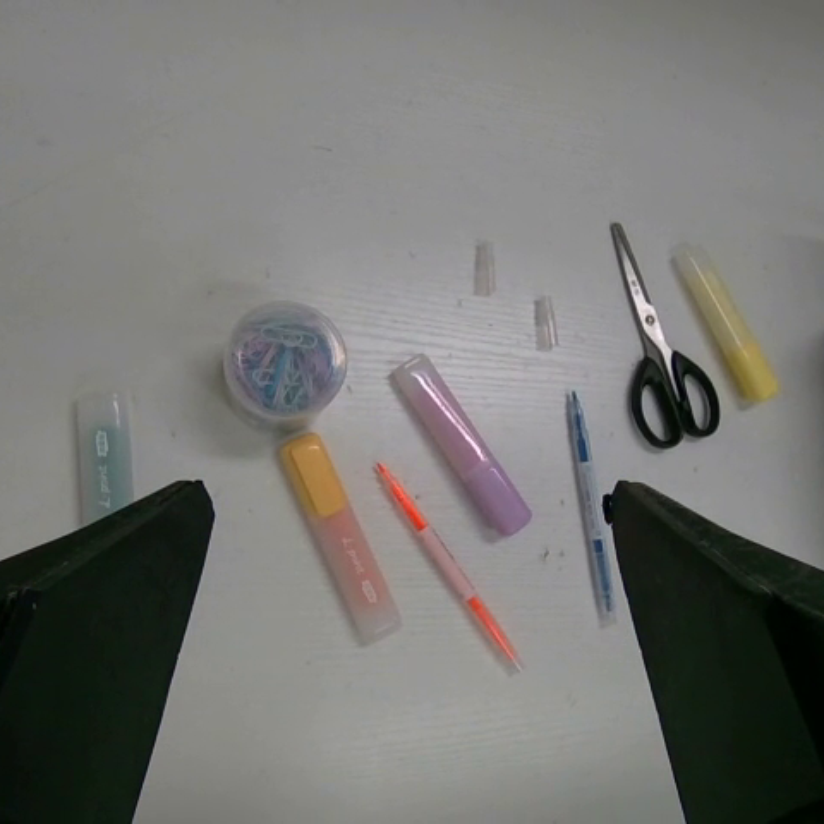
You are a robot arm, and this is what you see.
Teleop check — nudging the hand 180 mm forward, would it still be short of the green marker seen at column 98, row 455? Answer yes or no.

no

How far does the hand need to go straight ahead to be even with the thin red-orange pen seen at column 450, row 565 (mm)? No need to be exact.

around 96 mm

What is the distance that the fingertips are from the purple marker seen at column 459, row 445 (mm)? No need to be exact.

around 239 mm

what's the side-to-side gap from the fingers to the yellow marker seen at column 723, row 323
(in mm) No need to be exact.

right by 205 mm

Say whether the arm needs to shift left or right to align with the orange marker seen at column 337, row 536.

left

distance left right from fingers to the blue pen seen at column 591, row 512 (mm)? No need to be exact.

right by 103 mm

